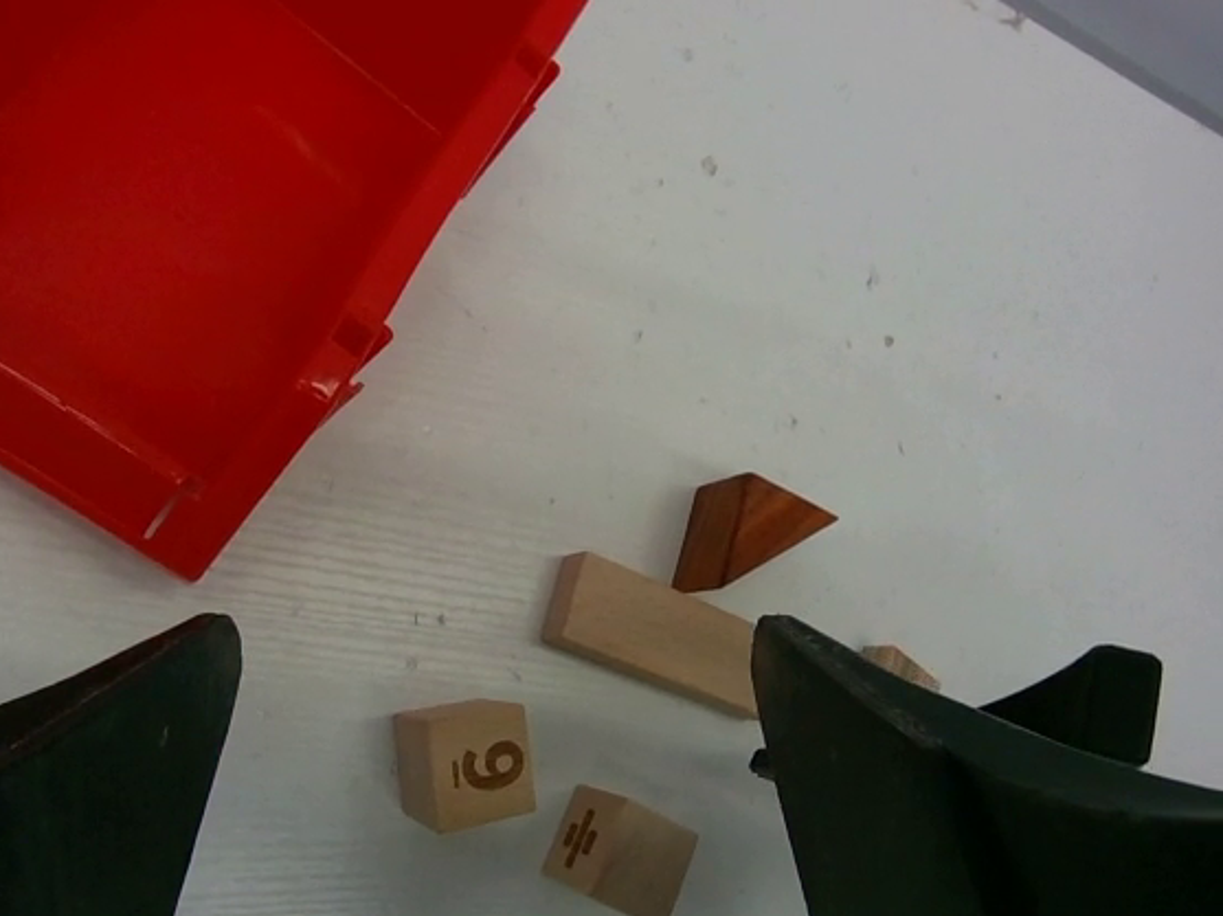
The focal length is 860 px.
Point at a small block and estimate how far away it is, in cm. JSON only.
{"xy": [464, 752], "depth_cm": 22.9}
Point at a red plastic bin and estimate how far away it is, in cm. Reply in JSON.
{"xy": [128, 231], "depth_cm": 23.4}
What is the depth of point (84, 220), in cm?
23.0
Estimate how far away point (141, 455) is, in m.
0.193
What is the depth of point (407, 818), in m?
0.249
